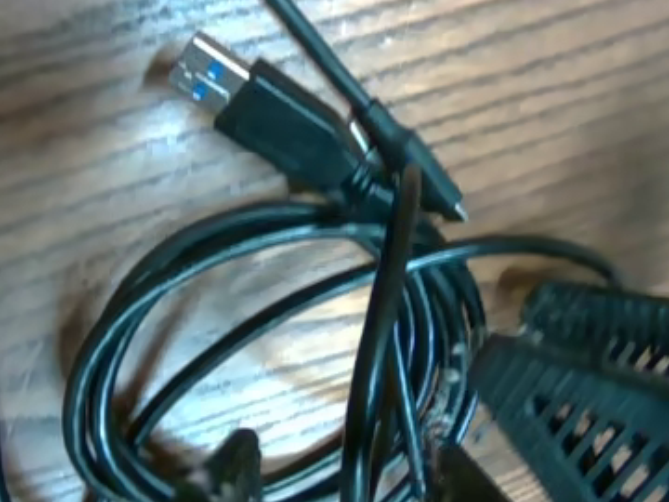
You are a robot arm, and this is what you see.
the silver connector seen at <210, 73> depth from viewpoint = 0.131 metres
width of the silver connector seen at <210, 73> in scene = 0.014 metres
